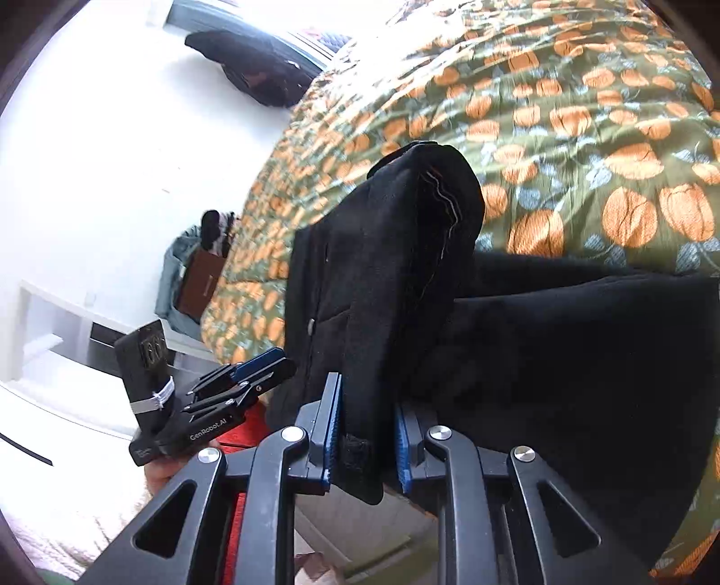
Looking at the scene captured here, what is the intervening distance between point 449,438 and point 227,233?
192.4 centimetres

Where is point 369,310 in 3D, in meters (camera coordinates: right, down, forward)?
(0.002, 0.000, 0.103)

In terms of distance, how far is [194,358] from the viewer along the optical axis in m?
2.104

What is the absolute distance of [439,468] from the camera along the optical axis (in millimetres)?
67

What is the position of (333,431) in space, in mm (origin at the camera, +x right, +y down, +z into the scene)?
(-10, 39, 83)

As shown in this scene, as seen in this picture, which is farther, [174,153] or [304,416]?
[174,153]

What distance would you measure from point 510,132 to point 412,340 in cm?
24.1

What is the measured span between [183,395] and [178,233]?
2.154m

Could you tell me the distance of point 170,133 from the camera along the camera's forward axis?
1536mm

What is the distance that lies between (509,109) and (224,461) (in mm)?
356

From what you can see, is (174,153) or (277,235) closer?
(277,235)

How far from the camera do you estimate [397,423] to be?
0.291ft

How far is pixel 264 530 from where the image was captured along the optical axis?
42 millimetres

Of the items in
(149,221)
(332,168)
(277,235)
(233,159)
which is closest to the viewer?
(332,168)

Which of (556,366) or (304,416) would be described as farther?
(556,366)

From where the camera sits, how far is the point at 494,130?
0.710ft

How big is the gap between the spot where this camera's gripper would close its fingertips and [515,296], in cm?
9.5

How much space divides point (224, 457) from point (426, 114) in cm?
41.5

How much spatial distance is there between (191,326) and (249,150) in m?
1.585

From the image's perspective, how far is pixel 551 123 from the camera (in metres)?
0.167

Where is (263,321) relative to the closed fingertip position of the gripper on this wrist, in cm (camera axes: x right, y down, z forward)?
(-15.9, -1.7, 29.2)

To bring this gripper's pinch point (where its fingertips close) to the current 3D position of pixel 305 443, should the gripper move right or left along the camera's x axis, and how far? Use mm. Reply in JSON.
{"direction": "left", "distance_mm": 18}

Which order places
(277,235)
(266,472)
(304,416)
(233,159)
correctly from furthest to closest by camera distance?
(233,159) > (277,235) > (304,416) > (266,472)

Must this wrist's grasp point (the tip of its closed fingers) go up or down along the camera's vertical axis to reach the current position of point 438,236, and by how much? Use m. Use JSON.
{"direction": "up", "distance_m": 0.066}

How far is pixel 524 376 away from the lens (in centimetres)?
12.7

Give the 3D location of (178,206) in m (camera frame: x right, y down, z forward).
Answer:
(-1.460, -0.818, 1.721)

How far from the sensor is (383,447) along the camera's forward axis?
0.096 meters
